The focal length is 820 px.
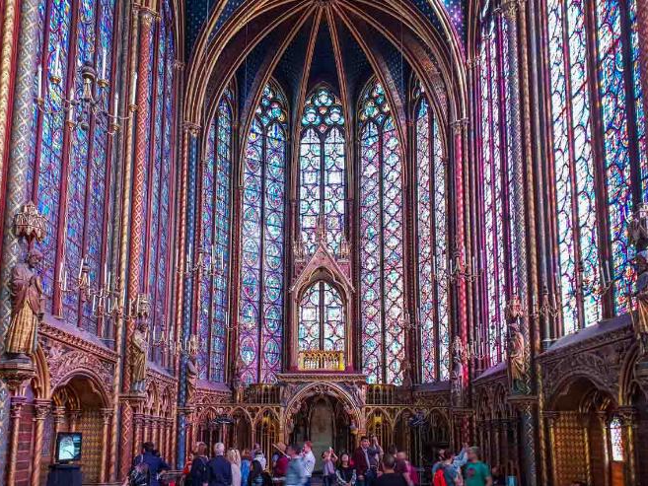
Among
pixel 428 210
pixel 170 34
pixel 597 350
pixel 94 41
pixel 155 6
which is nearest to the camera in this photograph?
pixel 597 350

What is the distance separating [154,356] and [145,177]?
5.73 m

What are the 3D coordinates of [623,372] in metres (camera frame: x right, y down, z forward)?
(5.67, 2.44, 15.48)

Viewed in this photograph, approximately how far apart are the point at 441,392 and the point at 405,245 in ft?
25.3

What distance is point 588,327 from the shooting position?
18.2m

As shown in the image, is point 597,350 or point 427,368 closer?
point 597,350

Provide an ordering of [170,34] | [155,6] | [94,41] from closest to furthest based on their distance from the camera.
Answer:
1. [94,41]
2. [155,6]
3. [170,34]

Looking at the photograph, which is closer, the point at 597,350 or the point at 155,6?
the point at 597,350

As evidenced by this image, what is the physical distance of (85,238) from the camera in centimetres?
1955

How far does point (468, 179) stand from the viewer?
29.7m

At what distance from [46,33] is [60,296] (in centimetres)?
547

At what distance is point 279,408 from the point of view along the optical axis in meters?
31.2

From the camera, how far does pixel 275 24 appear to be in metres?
35.0

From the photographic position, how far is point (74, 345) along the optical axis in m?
17.5

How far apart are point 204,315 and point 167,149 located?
7.53 meters

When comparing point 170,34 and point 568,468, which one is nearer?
point 568,468

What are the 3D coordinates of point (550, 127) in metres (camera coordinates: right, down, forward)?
(5.93, -3.02, 21.39)

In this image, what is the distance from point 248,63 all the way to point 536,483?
78.8 feet

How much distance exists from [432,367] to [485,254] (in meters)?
7.39

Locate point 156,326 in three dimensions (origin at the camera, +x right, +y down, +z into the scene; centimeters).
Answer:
(-535, 268, 2617)

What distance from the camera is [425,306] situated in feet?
115

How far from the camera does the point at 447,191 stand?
31.9 meters

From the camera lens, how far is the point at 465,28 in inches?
1202
